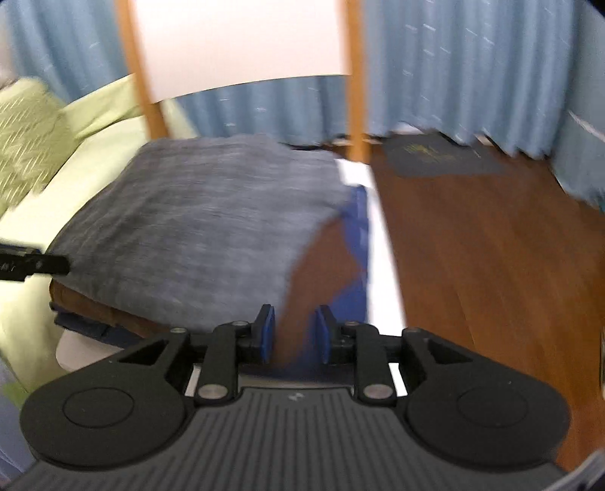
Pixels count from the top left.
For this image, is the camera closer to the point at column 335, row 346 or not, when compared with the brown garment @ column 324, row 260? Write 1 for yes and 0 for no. 1
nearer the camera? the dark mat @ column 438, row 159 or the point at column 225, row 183 point at column 225, row 183
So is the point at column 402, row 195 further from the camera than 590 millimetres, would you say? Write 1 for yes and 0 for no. 1
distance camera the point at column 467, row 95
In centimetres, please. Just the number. 108.2
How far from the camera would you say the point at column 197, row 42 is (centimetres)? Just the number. 33.6
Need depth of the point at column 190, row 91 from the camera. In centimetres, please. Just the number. 39.5
